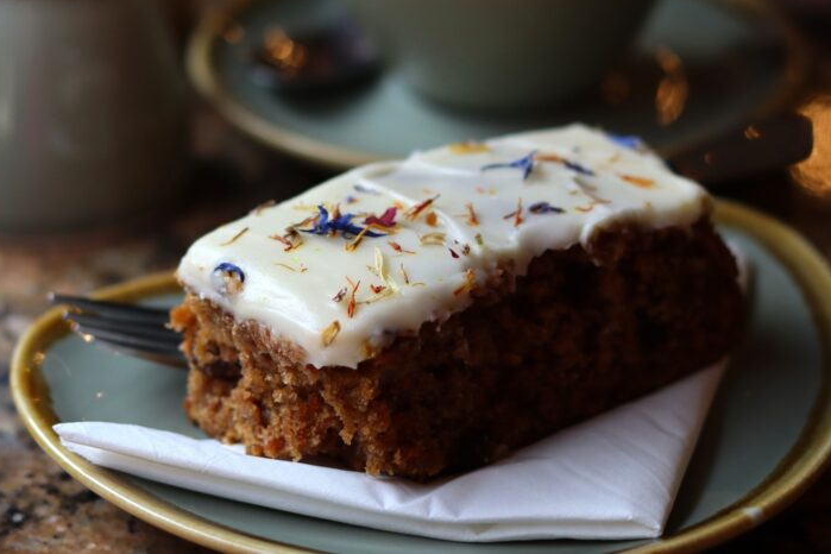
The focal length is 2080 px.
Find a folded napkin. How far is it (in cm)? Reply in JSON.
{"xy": [453, 508], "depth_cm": 37.5}
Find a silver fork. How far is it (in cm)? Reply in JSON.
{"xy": [694, 161], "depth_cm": 45.9}
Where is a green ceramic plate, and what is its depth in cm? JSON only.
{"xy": [644, 93], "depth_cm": 53.3}
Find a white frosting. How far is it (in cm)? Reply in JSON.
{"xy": [429, 235], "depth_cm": 39.1}
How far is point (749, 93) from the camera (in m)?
0.522
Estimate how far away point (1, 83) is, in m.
0.477
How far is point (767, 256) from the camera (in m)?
0.451
